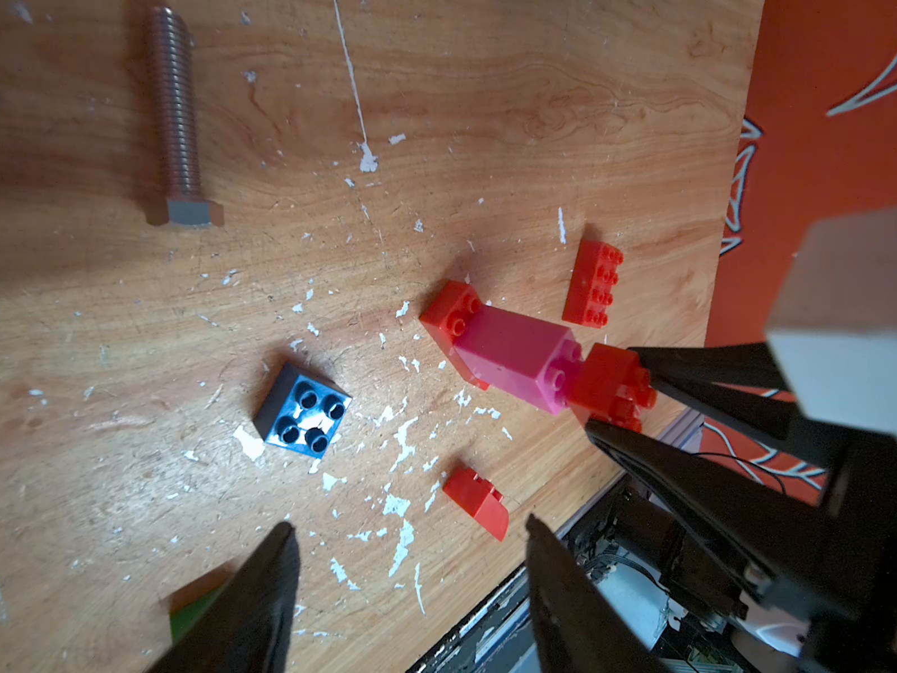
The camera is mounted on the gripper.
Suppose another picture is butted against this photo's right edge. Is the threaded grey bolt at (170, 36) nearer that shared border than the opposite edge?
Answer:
no
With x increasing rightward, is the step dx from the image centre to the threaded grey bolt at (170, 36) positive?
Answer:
no
